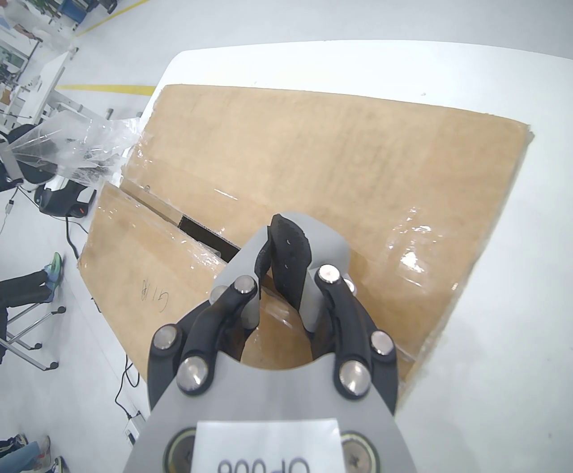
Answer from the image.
> Say how far the surface at <56, 384> is from the surface at <219, 81>.
Options: 2.591 metres | 3.851 metres
2.591 metres
> need distance the surface at <137, 198> to the surface at <108, 113>
Options: 1.553 metres | 2.604 metres
2.604 metres
> How far does the camera sit from the surface at <244, 224>?
Options: 0.236 metres | 0.142 metres
0.142 metres
> How far is it from the surface at <387, 313> over to the surface at <244, 224>?
Options: 0.245 metres | 0.153 metres | 0.096 metres
0.096 metres
